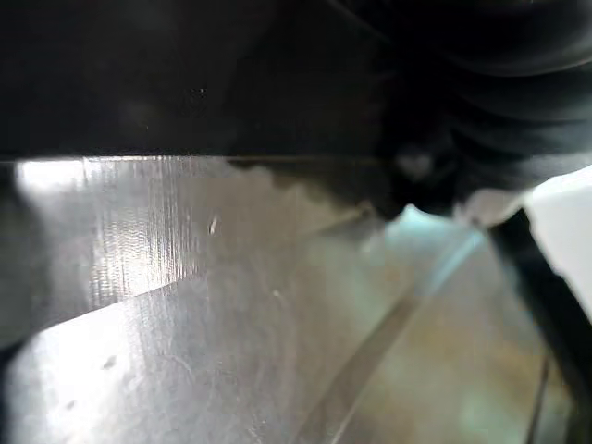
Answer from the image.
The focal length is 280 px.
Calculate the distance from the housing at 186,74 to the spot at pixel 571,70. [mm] Approximately 79 mm.
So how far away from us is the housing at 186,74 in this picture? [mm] Approximately 57 mm.
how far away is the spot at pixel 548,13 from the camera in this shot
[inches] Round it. Approximately 2 in.
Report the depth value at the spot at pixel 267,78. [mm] Approximately 68 mm.
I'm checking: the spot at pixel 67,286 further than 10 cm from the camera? No.
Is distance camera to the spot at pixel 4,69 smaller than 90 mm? Yes.
